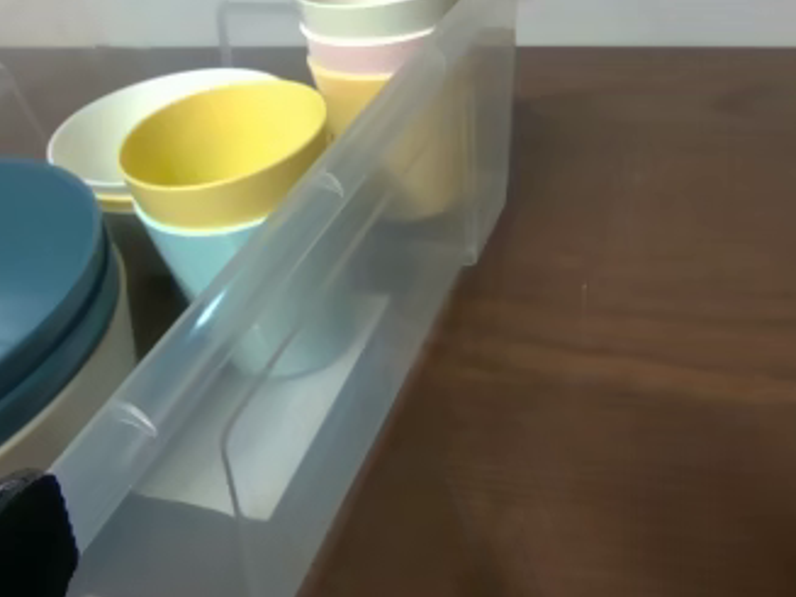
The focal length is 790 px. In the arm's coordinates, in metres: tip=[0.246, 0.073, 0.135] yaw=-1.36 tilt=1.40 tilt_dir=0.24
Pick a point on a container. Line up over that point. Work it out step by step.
Container: at (208, 469)
Going straight down, the gripper lands: below the image
Error right in the image: about -0.055 m
Error up in the image: about 0.053 m
Image right, in the arm's axes = (cos(yaw), sin(yaw)) = (cos(-1.36), sin(-1.36)) = (0.209, -0.978)
Image up, in the arm's axes = (-sin(yaw), cos(yaw)) = (0.978, 0.209)
Move = error right * image right + error up * image up = -0.055 * (0.209, -0.978) + 0.053 * (0.978, 0.209) = (0.040, 0.065) m
Target = tip + move = (0.246, 0.073) + (0.040, 0.065) = (0.286, 0.138) m
Length of the move = sqrt(0.040^2 + 0.065^2) = 0.076 m
Lined up to begin with (within 0.02 m)? 0.076 >= 0.02, so no
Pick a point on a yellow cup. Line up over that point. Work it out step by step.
Yellow cup: at (225, 149)
Going straight down, the gripper lands: below the image
Error right in the image: about -0.089 m
Error up in the image: about 0.210 m
Image right, in the arm's axes = (cos(yaw), sin(yaw)) = (cos(-1.36), sin(-1.36)) = (0.209, -0.978)
Image up, in the arm's axes = (-sin(yaw), cos(yaw)) = (0.978, 0.209)
Move = error right * image right + error up * image up = -0.089 * (0.209, -0.978) + 0.210 * (0.978, 0.209) = (0.187, 0.131) m
Target = tip + move = (0.246, 0.073) + (0.187, 0.131) = (0.433, 0.204) m
Length of the move = sqrt(0.187^2 + 0.131^2) = 0.228 m
Lined up to begin with (within 0.02 m)? 0.228 >= 0.02, so no
